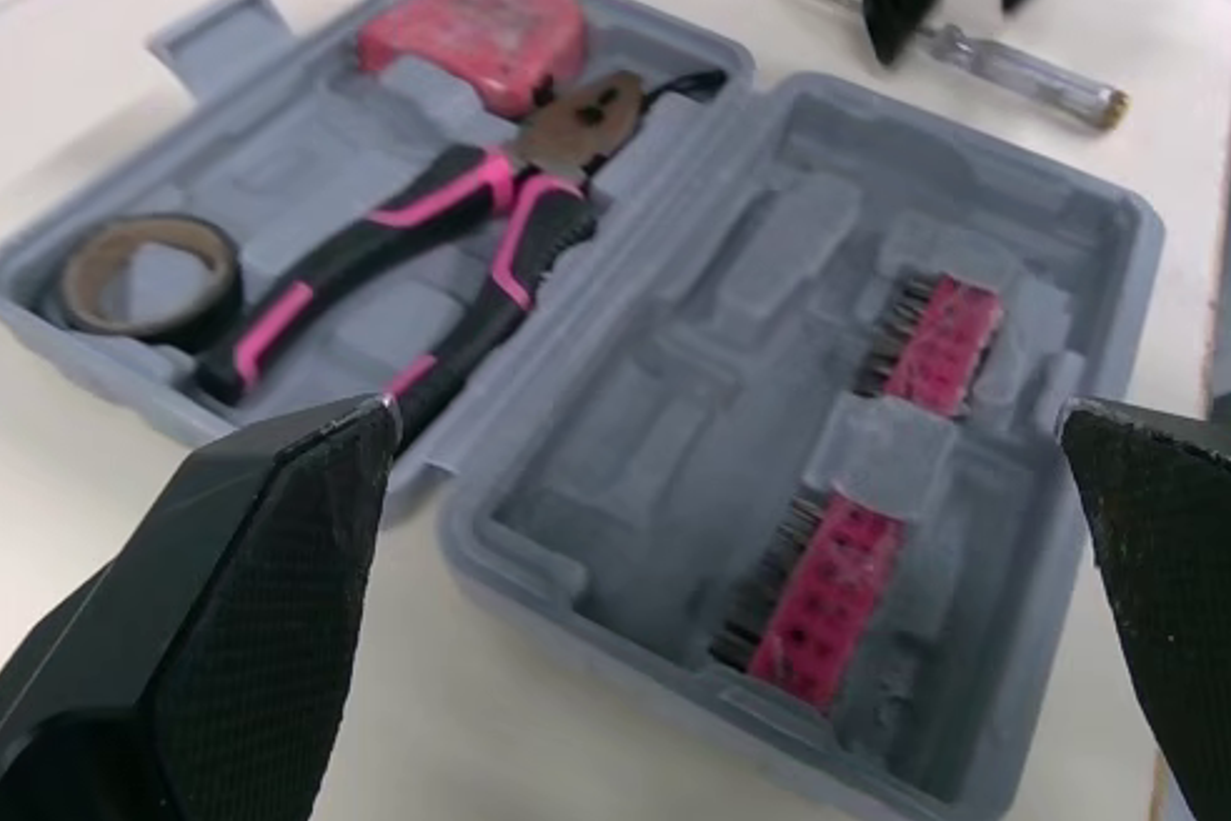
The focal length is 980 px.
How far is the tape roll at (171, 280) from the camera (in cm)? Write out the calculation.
Real size ~ 4.3 cm
Endpoints: (67, 261), (241, 293)
Size in pixels = sqrt((241 - 67)**2 + (293 - 261)**2) = 177 px
Depth = focal length * real size / size in pixels = 980 * 4.3 / 177 = 23.8 cm
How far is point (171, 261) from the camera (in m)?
0.242
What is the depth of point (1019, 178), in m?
0.289
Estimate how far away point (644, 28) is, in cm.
31.8
